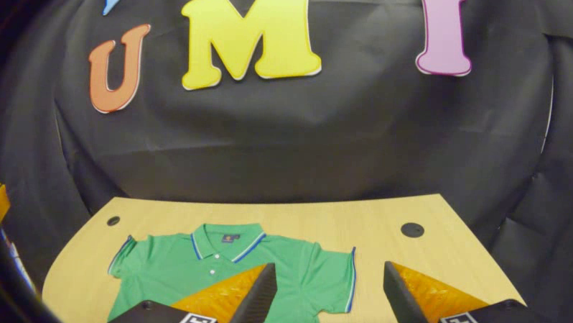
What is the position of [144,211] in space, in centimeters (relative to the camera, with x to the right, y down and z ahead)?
(-53.8, 20.0, 72.1)

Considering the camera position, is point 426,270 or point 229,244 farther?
point 229,244

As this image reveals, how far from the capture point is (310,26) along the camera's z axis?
460mm

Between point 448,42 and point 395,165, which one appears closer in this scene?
point 448,42

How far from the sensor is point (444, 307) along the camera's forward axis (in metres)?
0.066

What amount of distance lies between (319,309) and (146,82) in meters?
0.780

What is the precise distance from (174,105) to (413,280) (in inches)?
26.88

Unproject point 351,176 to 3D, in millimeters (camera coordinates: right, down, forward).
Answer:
(182, 48, 629)

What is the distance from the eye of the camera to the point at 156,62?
20.99 inches

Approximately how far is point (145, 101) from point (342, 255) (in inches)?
28.48

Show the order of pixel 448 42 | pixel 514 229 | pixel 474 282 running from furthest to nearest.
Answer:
pixel 514 229, pixel 448 42, pixel 474 282

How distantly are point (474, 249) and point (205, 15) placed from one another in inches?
37.77

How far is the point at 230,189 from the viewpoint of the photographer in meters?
0.697

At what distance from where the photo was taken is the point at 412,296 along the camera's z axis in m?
0.084

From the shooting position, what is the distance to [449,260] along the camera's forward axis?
38.3 cm

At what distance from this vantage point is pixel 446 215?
520mm

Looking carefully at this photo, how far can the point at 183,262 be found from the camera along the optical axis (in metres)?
0.500

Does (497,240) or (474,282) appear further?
(497,240)

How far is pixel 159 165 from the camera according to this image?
677 mm

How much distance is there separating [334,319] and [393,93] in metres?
0.589

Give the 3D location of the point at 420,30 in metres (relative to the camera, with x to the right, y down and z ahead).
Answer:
(0.312, -0.380, 0.415)

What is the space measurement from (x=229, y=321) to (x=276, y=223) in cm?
55.0

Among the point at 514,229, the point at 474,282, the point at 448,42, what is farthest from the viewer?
the point at 514,229
